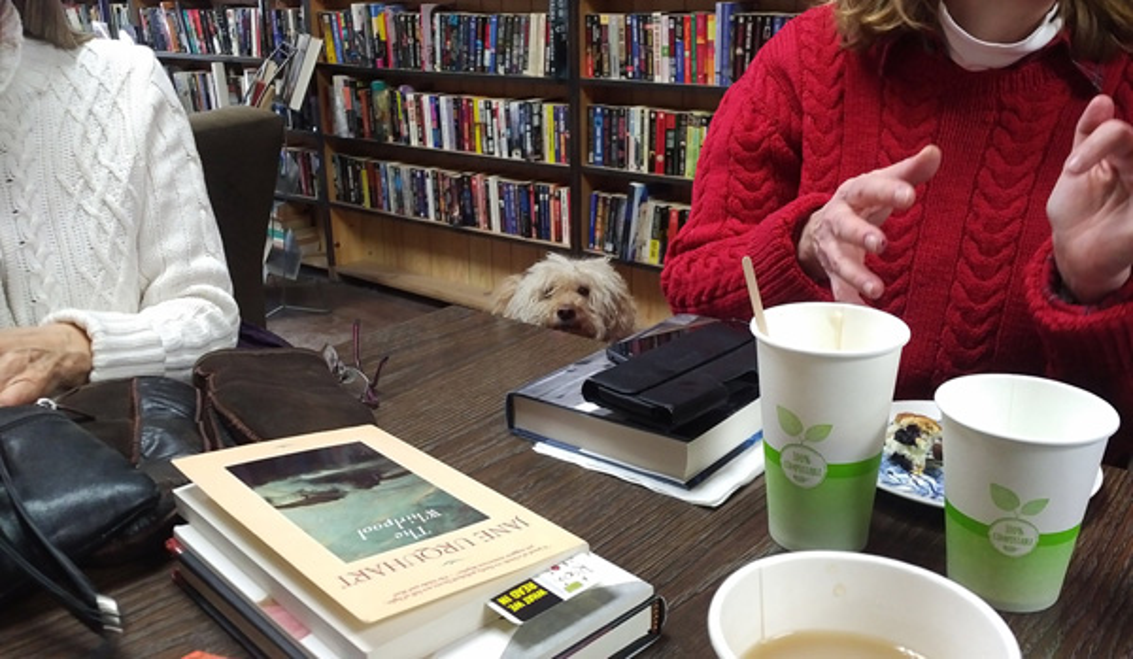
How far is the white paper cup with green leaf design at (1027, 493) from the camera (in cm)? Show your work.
Opposite edges: (1024, 375), (1024, 612)
True size ~ 14.5 cm
Size in the image = 612 - 375 = 237 px
Focal length ~ 880 px
Depth = focal length * true size / size in the image = 880 * 14.5 / 237 = 53.8 cm
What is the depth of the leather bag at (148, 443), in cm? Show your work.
Opposite edges: (112, 380), (148, 554)
True size ~ 14.5 cm
Size in the image = sqrt((148 - 112)**2 + (554 - 380)**2) = 178 px
Depth = focal length * true size / size in the image = 880 * 14.5 / 178 = 71.7 cm
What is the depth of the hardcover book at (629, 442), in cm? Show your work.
Opposite edges: (505, 407), (759, 407)
True size ~ 22.1 cm
Size in the image = 759 - 505 = 254 px
Depth = focal length * true size / size in the image = 880 * 22.1 / 254 = 76.6 cm
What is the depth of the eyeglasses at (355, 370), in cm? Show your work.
Opposite edges: (324, 345), (378, 407)
True size ~ 8.7 cm
Size in the image = sqrt((378 - 324)**2 + (407 - 345)**2) = 82 px
Depth = focal length * true size / size in the image = 880 * 8.7 / 82 = 93.4 cm
